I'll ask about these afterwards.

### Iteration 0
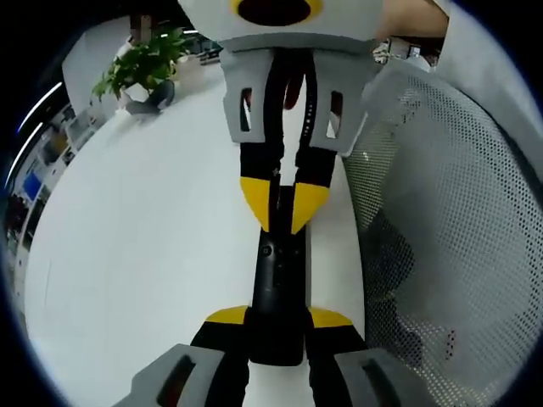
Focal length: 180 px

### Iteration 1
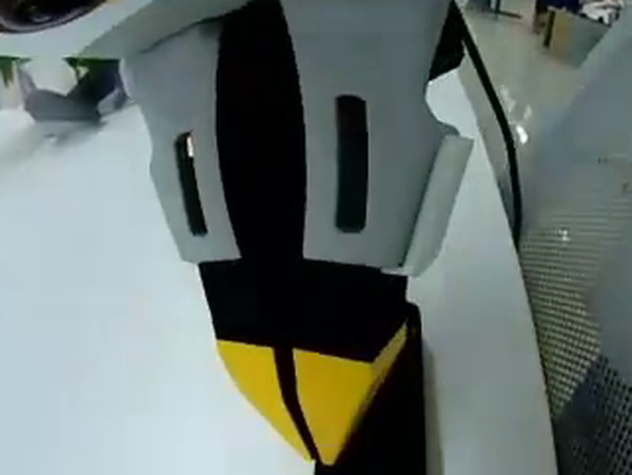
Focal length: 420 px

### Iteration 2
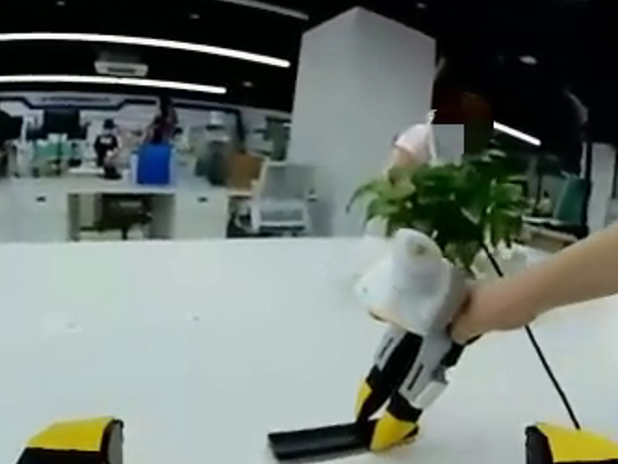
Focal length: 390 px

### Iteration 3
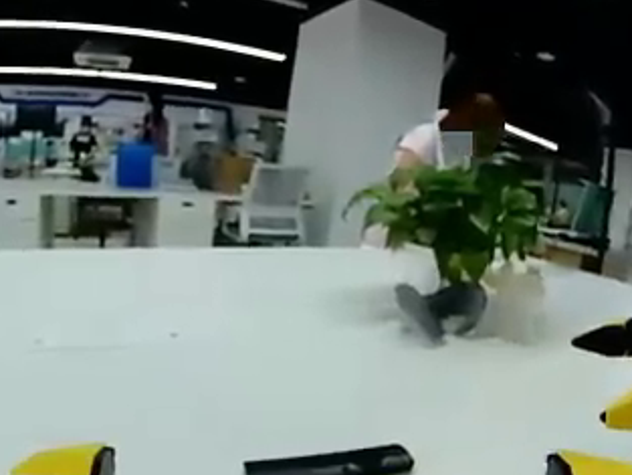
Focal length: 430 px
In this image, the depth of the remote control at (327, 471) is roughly 0.314 meters.
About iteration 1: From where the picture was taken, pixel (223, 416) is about 0.155 meters away.
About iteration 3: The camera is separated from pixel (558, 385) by 0.503 meters.
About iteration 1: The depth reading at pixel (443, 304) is 0.191 meters.
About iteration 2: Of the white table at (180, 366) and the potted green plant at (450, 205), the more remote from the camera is the potted green plant.
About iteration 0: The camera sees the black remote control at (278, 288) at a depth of 0.122 meters.
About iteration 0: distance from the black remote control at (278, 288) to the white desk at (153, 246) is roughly 0.142 meters
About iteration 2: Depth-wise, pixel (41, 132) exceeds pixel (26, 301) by 3.272 meters.
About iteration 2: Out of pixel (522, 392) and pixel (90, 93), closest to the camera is pixel (522, 392).
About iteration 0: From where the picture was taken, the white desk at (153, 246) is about 0.156 meters away.
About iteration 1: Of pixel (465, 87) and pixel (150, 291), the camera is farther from pixel (465, 87).
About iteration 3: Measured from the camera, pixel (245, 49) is 4.296 meters away.
